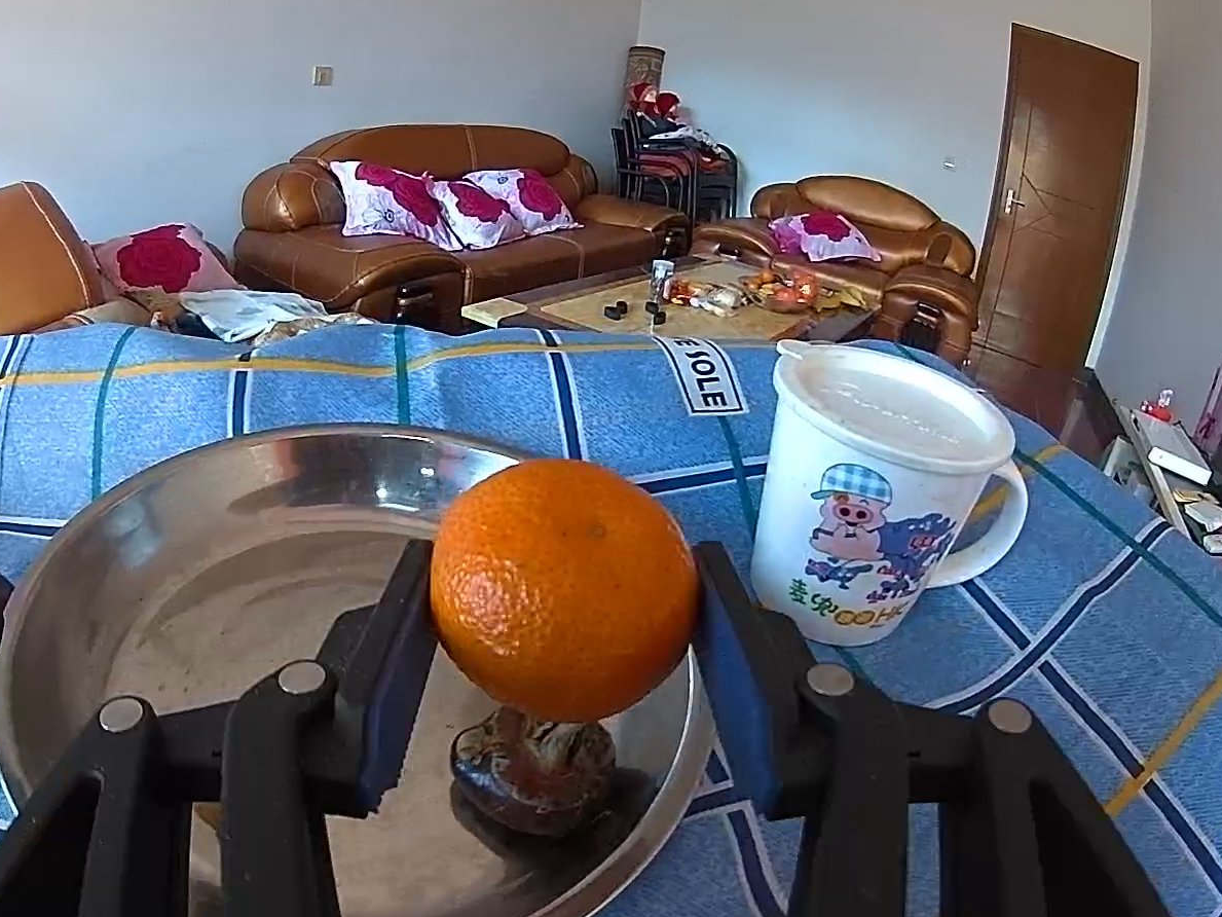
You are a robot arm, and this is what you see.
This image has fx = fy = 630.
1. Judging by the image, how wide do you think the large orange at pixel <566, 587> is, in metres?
Just about 0.044 m.
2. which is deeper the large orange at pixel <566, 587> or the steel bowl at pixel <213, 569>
The steel bowl is the farther one.
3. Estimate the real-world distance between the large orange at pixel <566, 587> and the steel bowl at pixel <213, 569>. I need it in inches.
~7.9 in
